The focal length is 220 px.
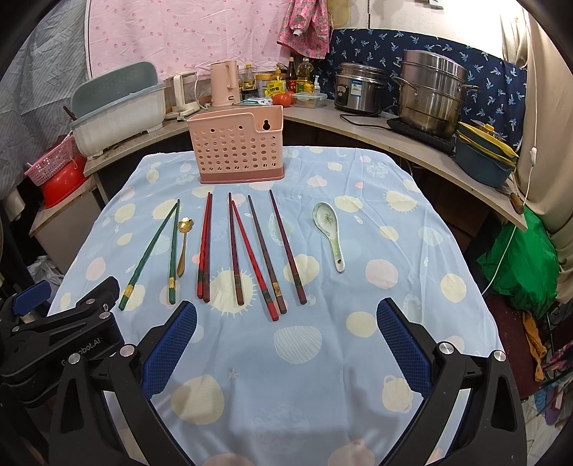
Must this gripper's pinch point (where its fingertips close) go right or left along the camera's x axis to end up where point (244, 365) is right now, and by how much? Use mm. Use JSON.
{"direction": "left", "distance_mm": 44}

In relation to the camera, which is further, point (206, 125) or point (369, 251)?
point (206, 125)

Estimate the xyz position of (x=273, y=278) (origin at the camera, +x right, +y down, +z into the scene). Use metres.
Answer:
(-0.018, 0.045, 0.268)

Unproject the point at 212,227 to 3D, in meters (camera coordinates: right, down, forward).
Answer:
(-0.121, -0.021, 0.340)

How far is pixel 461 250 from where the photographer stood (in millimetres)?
649

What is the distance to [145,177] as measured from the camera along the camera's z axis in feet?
1.50

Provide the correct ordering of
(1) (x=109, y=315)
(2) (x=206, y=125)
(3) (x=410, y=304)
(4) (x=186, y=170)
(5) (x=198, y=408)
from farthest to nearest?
(4) (x=186, y=170) → (2) (x=206, y=125) → (3) (x=410, y=304) → (5) (x=198, y=408) → (1) (x=109, y=315)

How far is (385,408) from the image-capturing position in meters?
0.15

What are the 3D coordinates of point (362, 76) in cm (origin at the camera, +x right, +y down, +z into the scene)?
(33.7, -74.8, 76.2)

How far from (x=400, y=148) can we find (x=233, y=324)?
2.127 feet

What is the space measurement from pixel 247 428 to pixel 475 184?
74.2 cm

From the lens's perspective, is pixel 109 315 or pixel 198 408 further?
pixel 198 408

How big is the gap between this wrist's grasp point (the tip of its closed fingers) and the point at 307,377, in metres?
0.10

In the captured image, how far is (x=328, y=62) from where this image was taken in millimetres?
1068

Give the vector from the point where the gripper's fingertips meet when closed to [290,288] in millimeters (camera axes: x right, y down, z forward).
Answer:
(2, 19, 134)

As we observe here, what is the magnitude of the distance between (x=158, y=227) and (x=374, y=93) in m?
1.02

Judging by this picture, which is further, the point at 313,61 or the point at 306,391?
the point at 313,61

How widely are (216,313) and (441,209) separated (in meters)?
0.77

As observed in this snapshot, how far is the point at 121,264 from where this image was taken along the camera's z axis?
0.915 ft

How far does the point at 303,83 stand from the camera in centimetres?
102.0

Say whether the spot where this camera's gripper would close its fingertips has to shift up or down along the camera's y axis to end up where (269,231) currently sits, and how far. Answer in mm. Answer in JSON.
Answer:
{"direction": "up", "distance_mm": 52}

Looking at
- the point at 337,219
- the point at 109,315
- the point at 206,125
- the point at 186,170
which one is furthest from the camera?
the point at 186,170

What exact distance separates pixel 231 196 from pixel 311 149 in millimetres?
259

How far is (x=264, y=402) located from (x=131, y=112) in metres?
0.90

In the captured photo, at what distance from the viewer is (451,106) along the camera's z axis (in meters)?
0.52

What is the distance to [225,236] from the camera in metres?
0.33

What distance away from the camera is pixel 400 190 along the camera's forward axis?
1.333 ft
